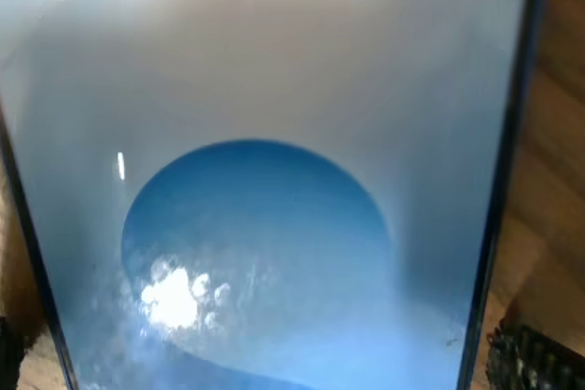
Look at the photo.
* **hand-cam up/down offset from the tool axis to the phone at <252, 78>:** Up 5 cm
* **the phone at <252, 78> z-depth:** 8 cm
